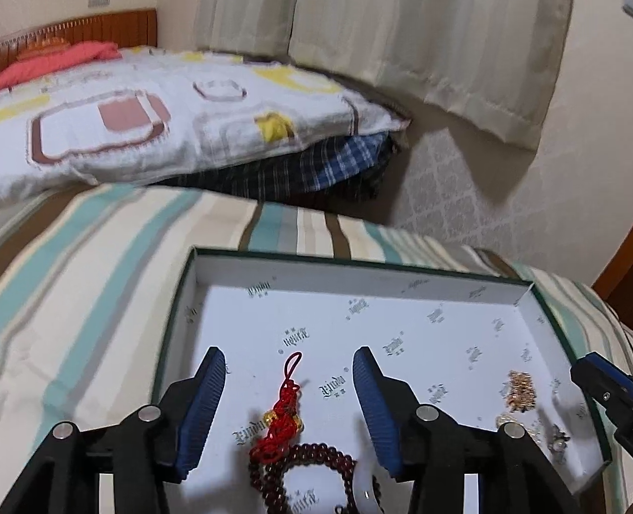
The spot at pixel (83, 409) lies at roughly 11.9 cm from the camera.
The camera sees the spot at pixel (501, 389) at a depth of 19.8 cm.
The spot at pixel (94, 54) appears at a camera distance of 112.1 cm.
Checking the spot at pixel (128, 193) against the spot at pixel (420, 439), the farther from the camera turns out to be the spot at pixel (128, 193).
The spot at pixel (226, 57) appears at a camera distance of 104.1 cm.
